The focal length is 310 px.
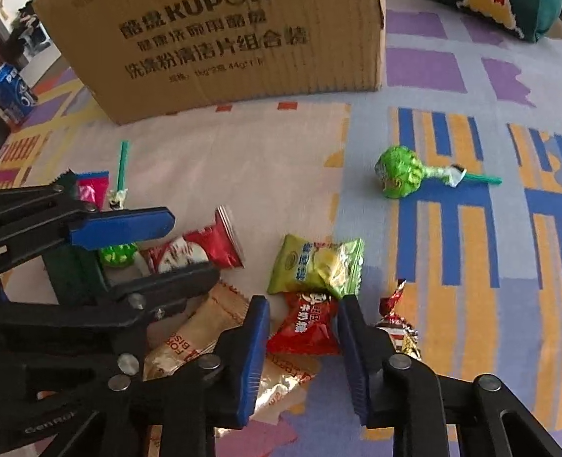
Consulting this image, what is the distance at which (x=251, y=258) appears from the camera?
155 millimetres

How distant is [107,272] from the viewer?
0.169m

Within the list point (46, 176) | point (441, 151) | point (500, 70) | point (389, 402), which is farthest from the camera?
point (46, 176)

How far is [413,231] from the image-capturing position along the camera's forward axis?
141mm

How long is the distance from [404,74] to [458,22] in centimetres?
13.4

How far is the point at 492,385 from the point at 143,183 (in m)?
0.219

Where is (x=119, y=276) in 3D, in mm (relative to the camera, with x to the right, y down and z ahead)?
(-99, 29, 167)

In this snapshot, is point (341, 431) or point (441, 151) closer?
point (341, 431)

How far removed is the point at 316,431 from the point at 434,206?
0.407 feet

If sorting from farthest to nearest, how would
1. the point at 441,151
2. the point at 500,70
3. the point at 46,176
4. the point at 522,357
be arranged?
1. the point at 46,176
2. the point at 500,70
3. the point at 441,151
4. the point at 522,357

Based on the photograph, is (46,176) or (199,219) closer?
(199,219)

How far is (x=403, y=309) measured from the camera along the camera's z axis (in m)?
0.126

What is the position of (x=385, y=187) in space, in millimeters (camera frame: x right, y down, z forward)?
(52, -20, 145)

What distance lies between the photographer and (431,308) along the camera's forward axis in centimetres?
12.3

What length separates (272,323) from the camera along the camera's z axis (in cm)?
13.6

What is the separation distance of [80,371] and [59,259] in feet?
0.380

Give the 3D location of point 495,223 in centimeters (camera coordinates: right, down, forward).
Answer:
(11.3, -0.2, 13.2)

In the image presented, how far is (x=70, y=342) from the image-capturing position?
0.262 feet

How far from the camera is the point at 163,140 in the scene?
0.214 m

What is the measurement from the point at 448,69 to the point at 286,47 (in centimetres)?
13.2

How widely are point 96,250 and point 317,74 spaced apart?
0.582 feet

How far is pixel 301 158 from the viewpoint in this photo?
177 mm

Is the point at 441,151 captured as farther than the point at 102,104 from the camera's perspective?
No
